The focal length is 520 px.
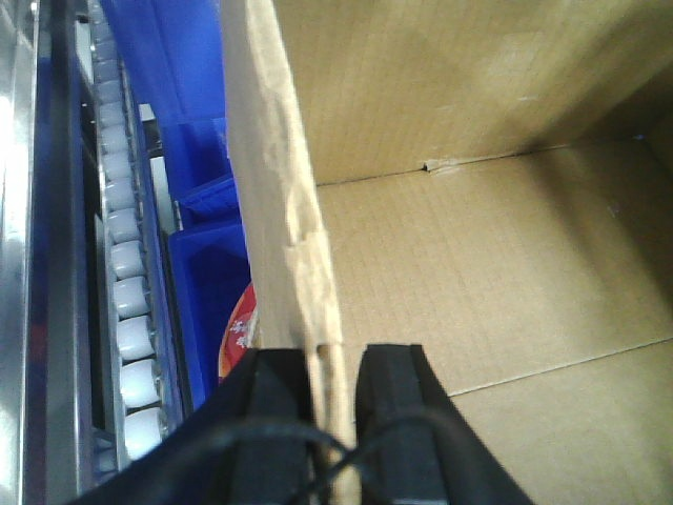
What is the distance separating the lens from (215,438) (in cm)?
7.9

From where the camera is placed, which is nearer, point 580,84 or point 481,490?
point 481,490

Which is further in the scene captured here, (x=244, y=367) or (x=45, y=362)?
(x=45, y=362)

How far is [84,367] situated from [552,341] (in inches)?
12.89

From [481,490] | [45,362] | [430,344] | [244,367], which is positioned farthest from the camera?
[45,362]

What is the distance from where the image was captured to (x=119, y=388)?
35.5cm

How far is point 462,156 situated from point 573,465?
0.196 meters

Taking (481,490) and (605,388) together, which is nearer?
(481,490)

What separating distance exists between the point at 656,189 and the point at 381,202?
207mm

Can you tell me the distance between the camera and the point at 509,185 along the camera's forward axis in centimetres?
36.1

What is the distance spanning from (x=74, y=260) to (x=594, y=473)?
0.414 meters

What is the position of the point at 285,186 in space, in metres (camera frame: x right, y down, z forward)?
(-0.007, -0.008, 0.099)

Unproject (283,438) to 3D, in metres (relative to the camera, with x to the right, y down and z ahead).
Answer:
(-0.006, 0.032, 0.080)

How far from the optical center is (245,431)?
8.1 centimetres

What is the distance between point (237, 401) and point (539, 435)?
251 millimetres

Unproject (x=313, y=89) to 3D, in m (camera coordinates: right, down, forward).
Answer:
(-0.005, -0.072, 0.266)

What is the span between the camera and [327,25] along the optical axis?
0.233 m

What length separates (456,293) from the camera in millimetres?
318

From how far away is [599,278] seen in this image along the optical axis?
33.7cm

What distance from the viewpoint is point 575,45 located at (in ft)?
0.932

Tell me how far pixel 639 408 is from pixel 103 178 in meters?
0.445

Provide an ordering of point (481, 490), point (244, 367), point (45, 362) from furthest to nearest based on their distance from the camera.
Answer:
1. point (45, 362)
2. point (244, 367)
3. point (481, 490)

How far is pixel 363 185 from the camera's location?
34.9cm
